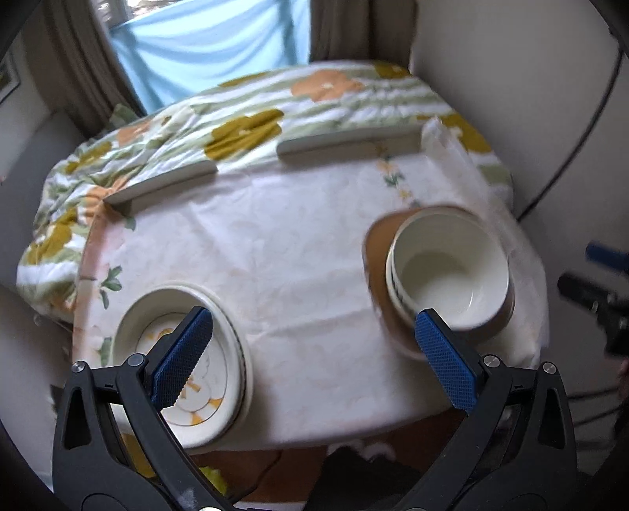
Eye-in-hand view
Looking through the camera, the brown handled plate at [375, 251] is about 0.222 m away.
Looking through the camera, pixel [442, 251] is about 0.237 m away.
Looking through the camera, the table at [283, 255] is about 0.303 m away.
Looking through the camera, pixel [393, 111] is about 0.798 m away.
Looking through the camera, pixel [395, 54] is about 1.098 m away.
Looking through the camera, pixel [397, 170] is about 0.357 m away.
